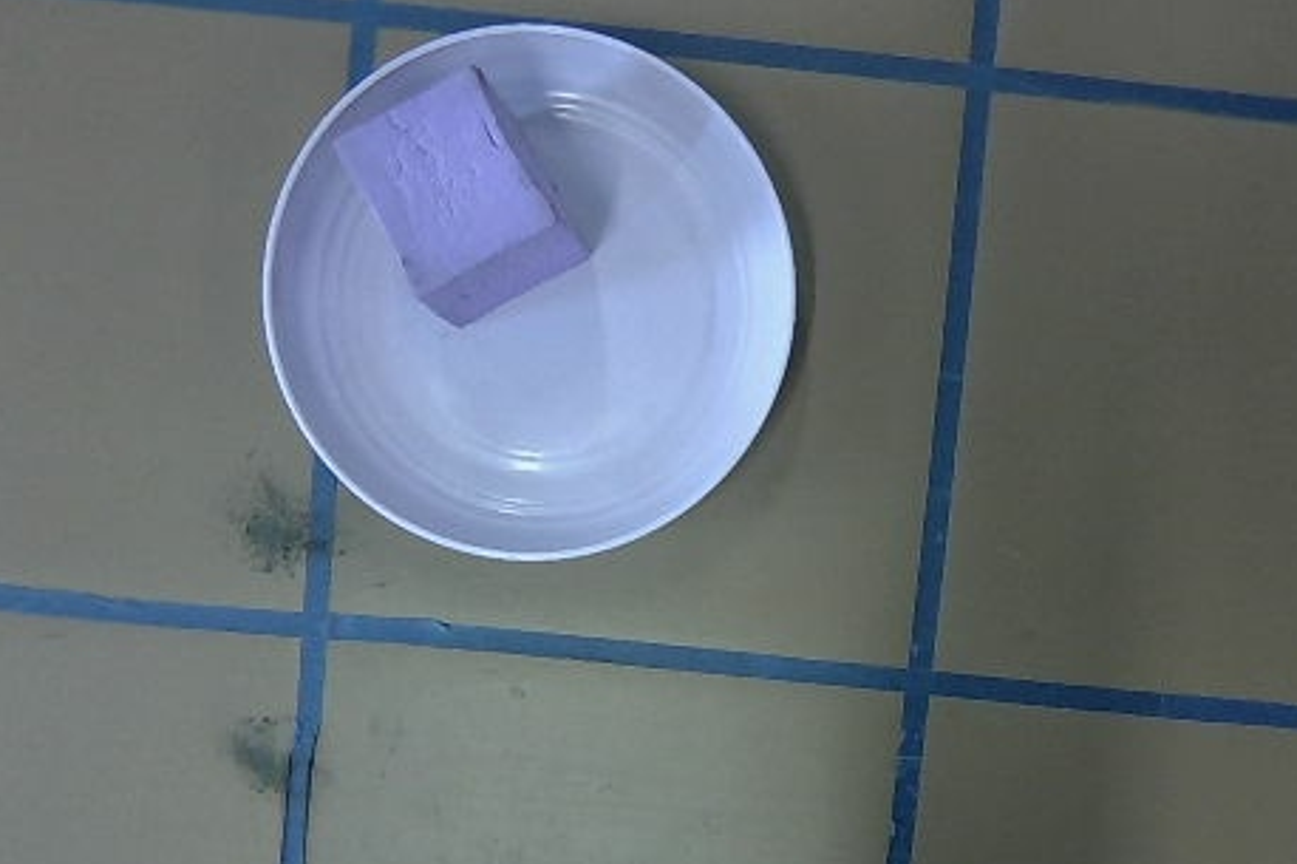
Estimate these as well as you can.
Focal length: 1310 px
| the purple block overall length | 7.7 cm |
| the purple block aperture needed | 5.5 cm |
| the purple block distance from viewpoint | 45.1 cm |
